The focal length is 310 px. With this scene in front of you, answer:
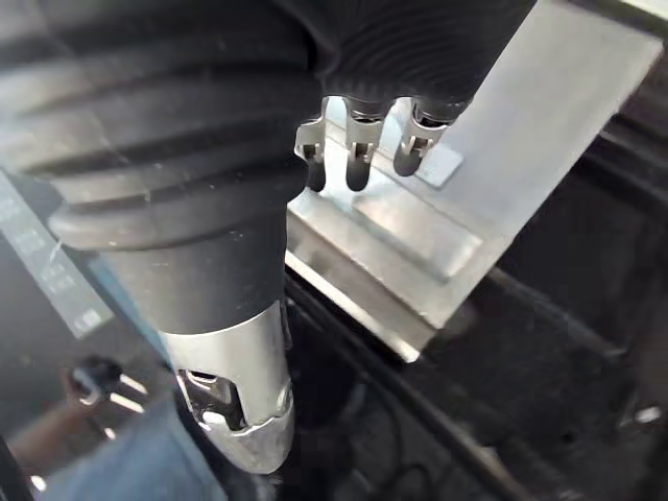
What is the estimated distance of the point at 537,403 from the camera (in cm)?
14.2

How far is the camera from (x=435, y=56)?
0.073 m

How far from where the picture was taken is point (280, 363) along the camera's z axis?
76 millimetres

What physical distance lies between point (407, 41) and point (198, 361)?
0.079 meters

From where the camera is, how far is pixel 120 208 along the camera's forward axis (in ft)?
0.159

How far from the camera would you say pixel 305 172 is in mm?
59

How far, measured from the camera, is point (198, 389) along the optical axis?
7.0cm

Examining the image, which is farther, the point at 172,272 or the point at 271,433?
the point at 271,433

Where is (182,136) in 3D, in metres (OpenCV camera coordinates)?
(-0.020, -0.018, 0.044)

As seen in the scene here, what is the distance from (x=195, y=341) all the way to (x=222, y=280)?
0.053ft

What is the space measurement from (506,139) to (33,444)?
29.0cm

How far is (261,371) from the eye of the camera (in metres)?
0.071

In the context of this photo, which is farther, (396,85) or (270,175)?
(396,85)

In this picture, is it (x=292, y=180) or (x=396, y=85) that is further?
(x=396, y=85)

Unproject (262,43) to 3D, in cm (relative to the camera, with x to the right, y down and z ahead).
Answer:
(-0.8, -2.9, 4.2)

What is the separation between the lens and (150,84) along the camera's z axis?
0.040 meters

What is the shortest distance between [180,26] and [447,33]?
0.055 m

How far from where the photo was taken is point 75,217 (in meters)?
0.049

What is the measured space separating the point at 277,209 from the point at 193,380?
0.138 feet

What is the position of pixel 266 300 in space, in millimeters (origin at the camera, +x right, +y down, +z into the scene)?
(-12, 7, 63)

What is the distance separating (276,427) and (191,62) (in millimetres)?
79
